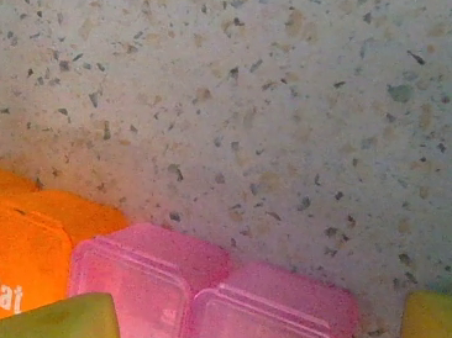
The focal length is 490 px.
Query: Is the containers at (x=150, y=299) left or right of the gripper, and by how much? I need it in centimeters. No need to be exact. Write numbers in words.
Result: two centimetres to the left
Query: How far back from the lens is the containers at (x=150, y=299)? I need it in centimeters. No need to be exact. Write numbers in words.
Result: nine centimetres
